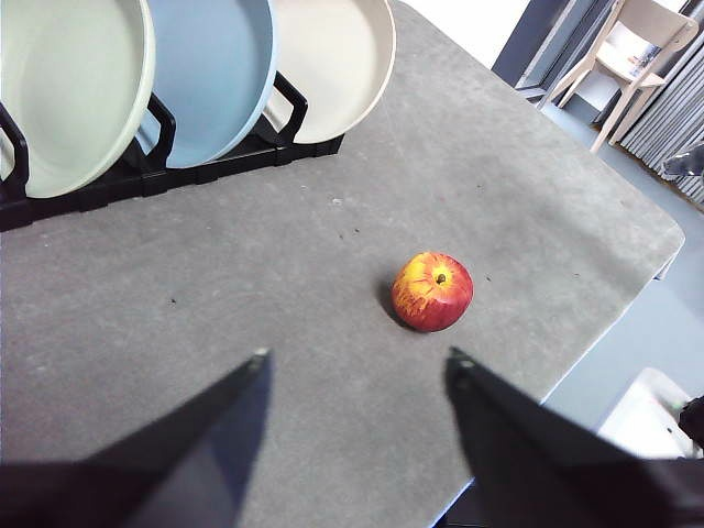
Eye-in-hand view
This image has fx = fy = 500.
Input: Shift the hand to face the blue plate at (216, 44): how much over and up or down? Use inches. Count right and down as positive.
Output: (-5.3, -4.0)
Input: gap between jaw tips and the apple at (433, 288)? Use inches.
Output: 12.5
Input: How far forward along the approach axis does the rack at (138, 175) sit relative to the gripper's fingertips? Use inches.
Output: 13.5
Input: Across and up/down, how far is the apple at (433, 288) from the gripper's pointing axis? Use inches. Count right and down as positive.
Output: (2.6, 4.1)
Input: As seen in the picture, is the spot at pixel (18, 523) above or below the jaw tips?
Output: below
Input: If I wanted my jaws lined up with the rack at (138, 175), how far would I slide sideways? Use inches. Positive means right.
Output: -8.0
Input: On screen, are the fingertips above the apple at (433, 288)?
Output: no
